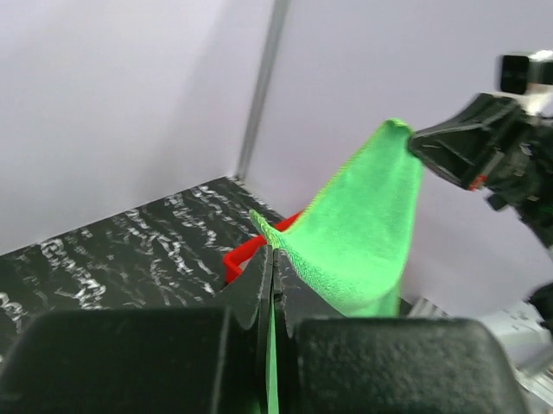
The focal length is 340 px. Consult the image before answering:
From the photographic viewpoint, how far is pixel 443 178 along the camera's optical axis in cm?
37.6

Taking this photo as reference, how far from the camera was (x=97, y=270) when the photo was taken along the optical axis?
0.759 metres

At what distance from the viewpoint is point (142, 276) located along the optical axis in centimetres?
77.8

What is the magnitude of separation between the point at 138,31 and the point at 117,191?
398 mm

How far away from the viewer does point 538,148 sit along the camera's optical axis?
37.6cm

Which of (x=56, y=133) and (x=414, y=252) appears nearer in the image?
(x=56, y=133)

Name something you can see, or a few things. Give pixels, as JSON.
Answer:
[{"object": "cloth", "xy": [362, 234]}]

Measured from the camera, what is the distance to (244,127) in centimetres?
114.3

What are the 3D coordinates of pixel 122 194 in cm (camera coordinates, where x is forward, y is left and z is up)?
(89.9, 41.7, 4.2)

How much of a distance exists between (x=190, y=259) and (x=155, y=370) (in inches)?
33.80

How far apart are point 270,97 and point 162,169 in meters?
0.406

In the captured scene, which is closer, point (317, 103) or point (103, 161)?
point (103, 161)

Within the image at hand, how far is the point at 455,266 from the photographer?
0.889 m

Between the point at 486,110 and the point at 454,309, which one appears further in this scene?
the point at 454,309

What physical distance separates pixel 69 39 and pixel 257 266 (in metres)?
0.691

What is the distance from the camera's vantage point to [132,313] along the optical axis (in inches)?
1.36

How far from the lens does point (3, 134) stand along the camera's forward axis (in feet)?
1.981

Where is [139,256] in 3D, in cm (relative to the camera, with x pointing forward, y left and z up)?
(82.1, 33.8, -11.4)
